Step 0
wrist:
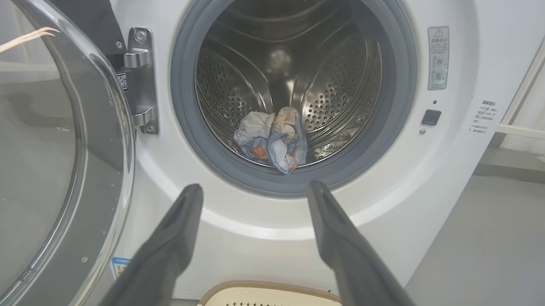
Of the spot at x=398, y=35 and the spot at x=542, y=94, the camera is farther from the spot at x=542, y=94.
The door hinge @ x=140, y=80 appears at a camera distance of 31.9 centimeters.
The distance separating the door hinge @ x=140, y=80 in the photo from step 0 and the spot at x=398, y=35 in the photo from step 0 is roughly 32.2 centimeters.
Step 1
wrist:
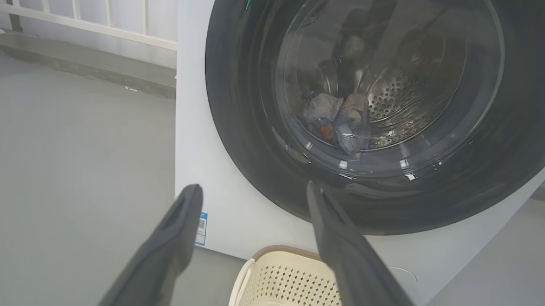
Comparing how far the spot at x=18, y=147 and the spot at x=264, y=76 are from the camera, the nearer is the spot at x=264, y=76.
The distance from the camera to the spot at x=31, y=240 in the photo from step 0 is 22.2 centimeters.
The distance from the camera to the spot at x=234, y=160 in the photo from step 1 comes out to 43.0 centimeters.
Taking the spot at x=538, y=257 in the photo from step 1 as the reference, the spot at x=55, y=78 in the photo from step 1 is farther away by 39.7 centimeters.
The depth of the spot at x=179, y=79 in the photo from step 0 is 33.2 centimeters.
